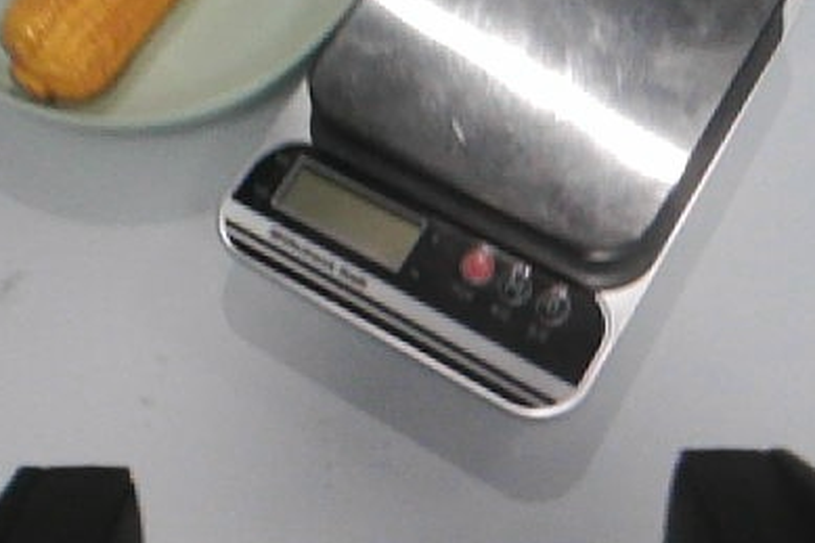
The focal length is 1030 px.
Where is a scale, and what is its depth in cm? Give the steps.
Pixel: (491, 162)
Edges: (350, 12), (687, 204)
Apparent span = sqrt((687 - 350)^2 + (204 - 12)^2) = 388 px
Actual span: about 14.1 cm
Distance from the camera = focal length * actual span / apparent span = 1030 * 14.1 / 388 = 37.4 cm
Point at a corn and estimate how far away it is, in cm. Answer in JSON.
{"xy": [89, 5], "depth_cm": 39.7}
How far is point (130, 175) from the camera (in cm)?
41.2
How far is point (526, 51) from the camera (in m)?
0.371
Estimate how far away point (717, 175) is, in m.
0.385
